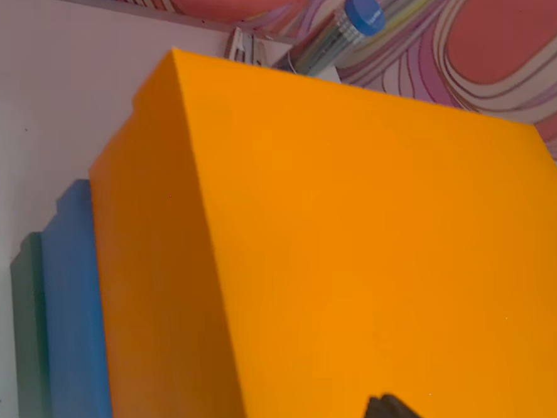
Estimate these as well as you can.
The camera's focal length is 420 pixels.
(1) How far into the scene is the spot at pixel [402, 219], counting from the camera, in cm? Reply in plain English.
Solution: From the viewpoint of this photo, the spot at pixel [402, 219] is 22.9 cm away.
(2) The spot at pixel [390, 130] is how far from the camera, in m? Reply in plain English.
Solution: Measured from the camera, the spot at pixel [390, 130] is 0.251 m away.
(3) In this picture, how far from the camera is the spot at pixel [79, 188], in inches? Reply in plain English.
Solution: The camera sees the spot at pixel [79, 188] at a depth of 9.3 in.
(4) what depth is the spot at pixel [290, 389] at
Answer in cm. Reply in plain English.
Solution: The spot at pixel [290, 389] sits 15.4 cm from the camera.
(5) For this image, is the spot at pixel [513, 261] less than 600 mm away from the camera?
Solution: Yes
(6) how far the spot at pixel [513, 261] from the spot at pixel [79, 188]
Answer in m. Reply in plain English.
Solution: A string stretched from the spot at pixel [513, 261] to the spot at pixel [79, 188] would measure 0.250 m.
